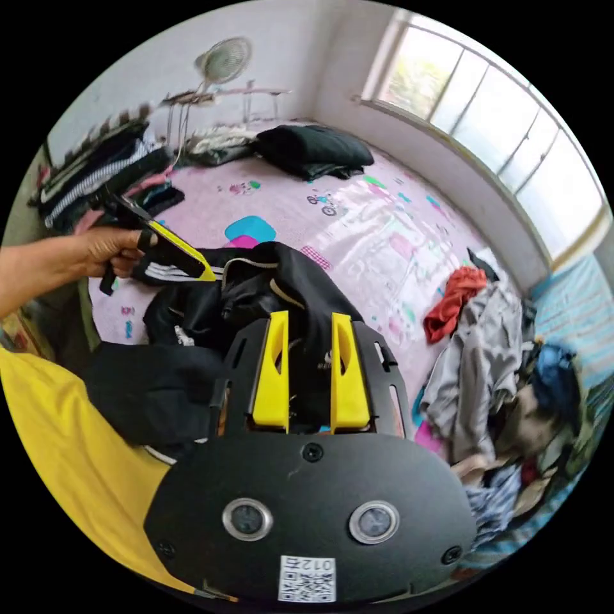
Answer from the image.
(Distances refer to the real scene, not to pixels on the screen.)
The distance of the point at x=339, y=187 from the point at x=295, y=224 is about 0.36 meters.
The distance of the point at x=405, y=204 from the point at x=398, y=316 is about 0.71 meters.
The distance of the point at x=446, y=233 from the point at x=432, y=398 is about 0.91 meters.
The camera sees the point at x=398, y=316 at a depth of 0.47 meters.
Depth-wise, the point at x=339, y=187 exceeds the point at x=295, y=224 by 0.16 meters.
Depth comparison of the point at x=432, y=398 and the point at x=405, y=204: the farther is the point at x=405, y=204.
